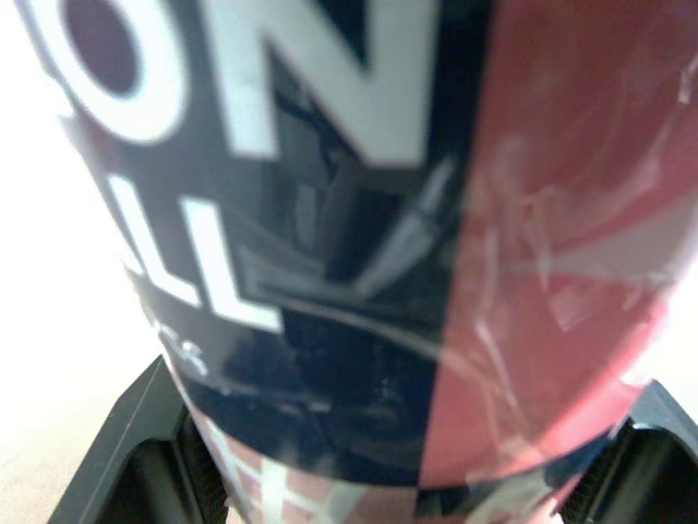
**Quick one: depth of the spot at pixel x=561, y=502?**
about 2.6 in

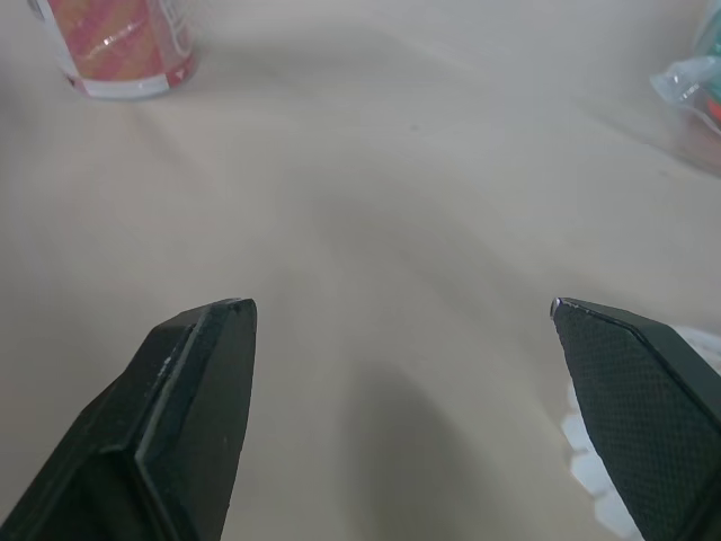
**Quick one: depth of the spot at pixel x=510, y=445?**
about 4.5 in

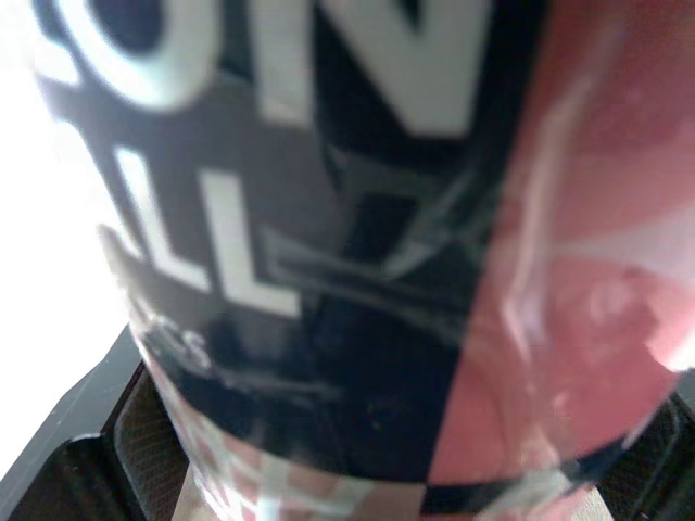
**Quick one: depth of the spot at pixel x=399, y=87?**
about 1.2 in

